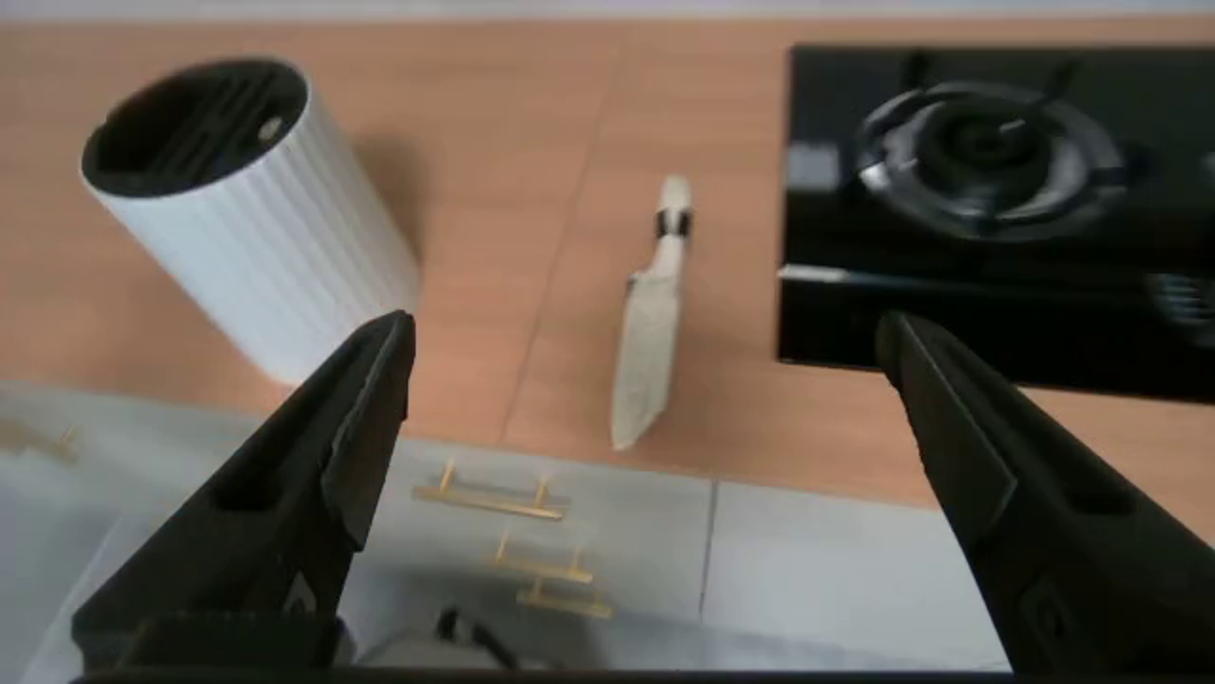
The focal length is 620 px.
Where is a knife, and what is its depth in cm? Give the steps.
Location: (646, 325)
Edge pixels: (625, 309), (678, 317)
Size in the image = sqrt((678 - 625)^2 + (317 - 309)^2) = 54 px
Real size ≈ 3.8 cm
Depth = focal length * real size / size in the image = 620 * 3.8 / 54 = 43.6 cm
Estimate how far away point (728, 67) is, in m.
0.589
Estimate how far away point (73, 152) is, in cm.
65.3
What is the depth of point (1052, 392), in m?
0.403
